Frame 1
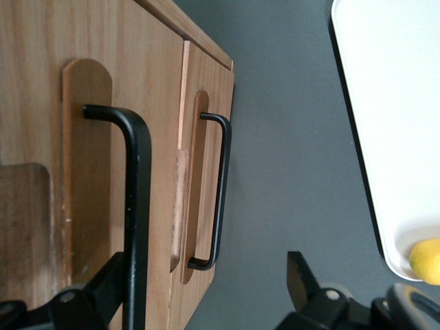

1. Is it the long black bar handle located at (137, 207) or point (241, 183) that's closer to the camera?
The long black bar handle located at (137, 207).
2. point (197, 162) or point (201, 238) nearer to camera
Point (197, 162).
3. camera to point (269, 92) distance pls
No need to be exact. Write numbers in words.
Thirty-seven centimetres.
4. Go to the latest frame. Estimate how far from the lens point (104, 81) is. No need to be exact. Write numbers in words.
Fourteen centimetres.
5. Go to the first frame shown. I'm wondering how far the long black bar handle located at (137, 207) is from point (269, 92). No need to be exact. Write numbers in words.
Twenty-nine centimetres.
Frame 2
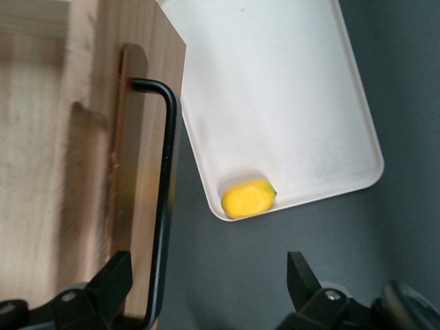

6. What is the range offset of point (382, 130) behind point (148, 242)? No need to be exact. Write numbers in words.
Eighteen centimetres.
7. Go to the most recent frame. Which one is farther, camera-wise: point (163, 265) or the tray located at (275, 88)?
The tray located at (275, 88).
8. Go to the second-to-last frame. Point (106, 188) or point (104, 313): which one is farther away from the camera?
Point (106, 188).
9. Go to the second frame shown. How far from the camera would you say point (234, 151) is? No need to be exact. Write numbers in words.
Forty-two centimetres.
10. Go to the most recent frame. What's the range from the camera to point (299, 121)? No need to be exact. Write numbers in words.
Forty centimetres.
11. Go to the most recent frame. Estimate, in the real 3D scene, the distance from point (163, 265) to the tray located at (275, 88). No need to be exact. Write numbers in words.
Thirty-three centimetres.
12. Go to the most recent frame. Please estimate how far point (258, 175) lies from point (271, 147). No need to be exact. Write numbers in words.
Five centimetres.
